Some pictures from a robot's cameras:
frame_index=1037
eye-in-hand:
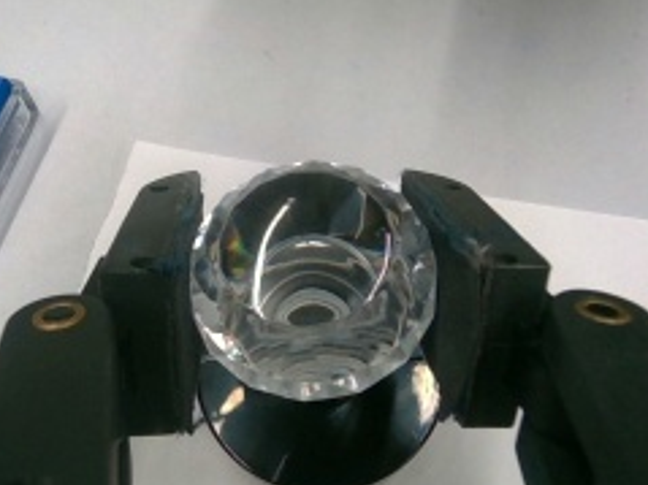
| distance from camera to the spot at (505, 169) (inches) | 6.5 |
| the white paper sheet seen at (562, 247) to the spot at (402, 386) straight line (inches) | 2.8 |
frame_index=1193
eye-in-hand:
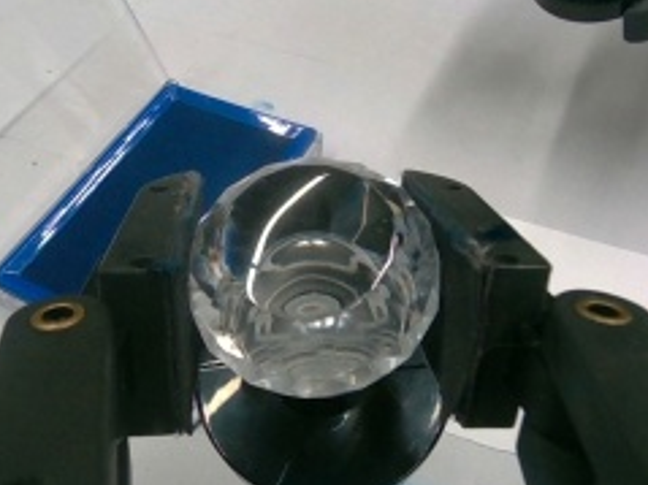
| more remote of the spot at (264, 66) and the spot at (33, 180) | spot at (264, 66) |
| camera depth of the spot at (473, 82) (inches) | 12.8 |
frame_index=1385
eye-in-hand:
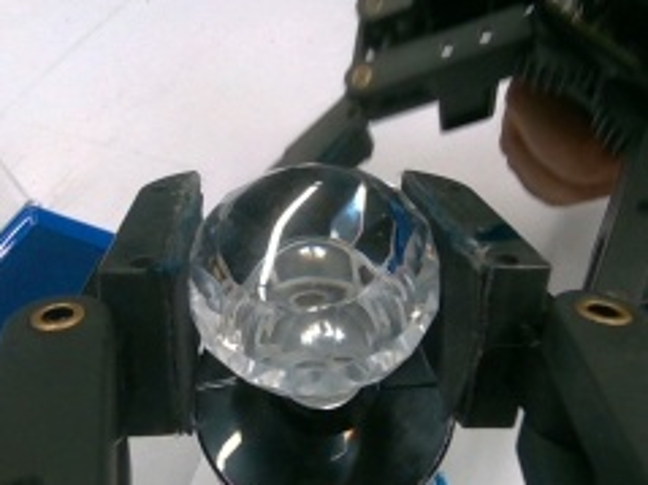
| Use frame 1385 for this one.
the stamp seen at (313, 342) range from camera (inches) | 3.3 |
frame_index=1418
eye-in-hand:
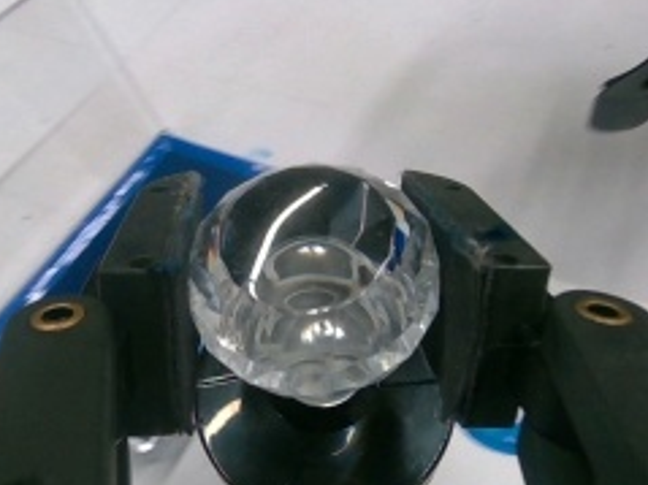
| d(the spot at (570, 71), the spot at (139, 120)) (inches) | 9.4 |
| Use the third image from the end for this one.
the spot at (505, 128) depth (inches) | 12.0 |
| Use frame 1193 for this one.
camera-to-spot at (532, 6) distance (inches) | 14.4 |
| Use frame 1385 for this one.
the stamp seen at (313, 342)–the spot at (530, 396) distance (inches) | 1.2 |
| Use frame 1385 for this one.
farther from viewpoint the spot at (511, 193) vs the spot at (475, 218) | spot at (511, 193) |
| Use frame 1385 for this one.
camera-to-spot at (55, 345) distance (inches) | 2.7 |
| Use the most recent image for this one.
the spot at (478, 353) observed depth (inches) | 3.4 |
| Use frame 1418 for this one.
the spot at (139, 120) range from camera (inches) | 12.6 |
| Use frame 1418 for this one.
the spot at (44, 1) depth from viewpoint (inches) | 9.2 |
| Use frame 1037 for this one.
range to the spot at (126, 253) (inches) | 3.2 |
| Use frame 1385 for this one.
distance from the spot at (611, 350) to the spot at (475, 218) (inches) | 1.2 |
